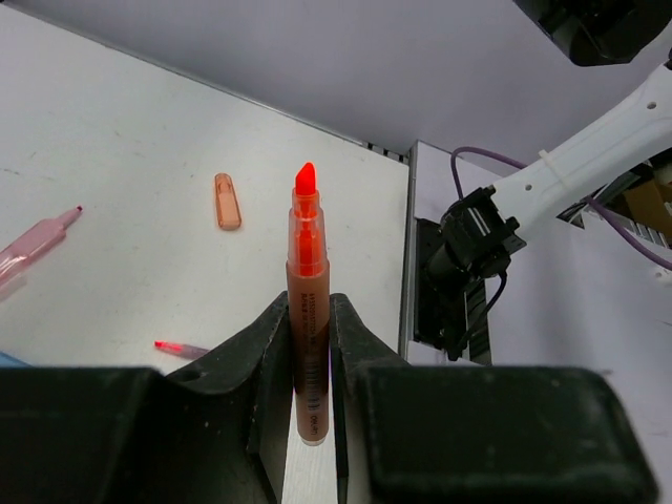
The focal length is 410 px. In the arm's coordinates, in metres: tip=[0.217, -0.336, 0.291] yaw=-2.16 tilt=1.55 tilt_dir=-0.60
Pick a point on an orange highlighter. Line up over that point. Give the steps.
Orange highlighter: at (306, 268)
Going straight down, the gripper lands at: (218, 459)
Error right in the picture ~ -0.016 m (measured parallel to the ground, though from here the point appears right of the landing spot)
Error up in the picture ~ -0.020 m (measured parallel to the ground, though from here the point appears above the landing spot)
Picture right, in the arm's axes = (cos(yaw), sin(yaw)) = (cos(-2.16), sin(-2.16)) = (-0.556, -0.831)
Picture up, in the arm's axes = (-sin(yaw), cos(yaw)) = (0.831, -0.556)
Move = error right * picture right + error up * picture up = -0.016 * (-0.556, -0.831) + (-0.020) * (0.831, -0.556) = (-0.008, 0.024) m
New position = tip + move = (0.217, -0.336) + (-0.008, 0.024) = (0.209, -0.312) m
Length of the move = sqrt((-0.008)**2 + 0.024**2) = 0.025 m
Already lined up (within 0.02 m)? 0.025 >= 0.02, so no
